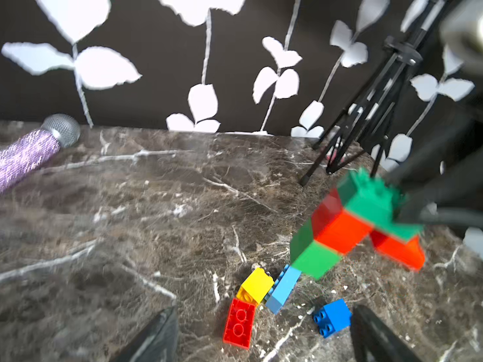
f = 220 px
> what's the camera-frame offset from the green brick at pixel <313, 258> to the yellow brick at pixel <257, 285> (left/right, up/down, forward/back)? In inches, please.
left by 2.1, down by 2.6, forward by 4.2
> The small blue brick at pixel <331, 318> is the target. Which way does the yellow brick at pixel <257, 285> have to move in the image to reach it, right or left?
right
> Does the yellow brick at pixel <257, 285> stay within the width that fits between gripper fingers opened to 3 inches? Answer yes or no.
Yes.
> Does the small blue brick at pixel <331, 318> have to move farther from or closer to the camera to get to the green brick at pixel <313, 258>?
closer
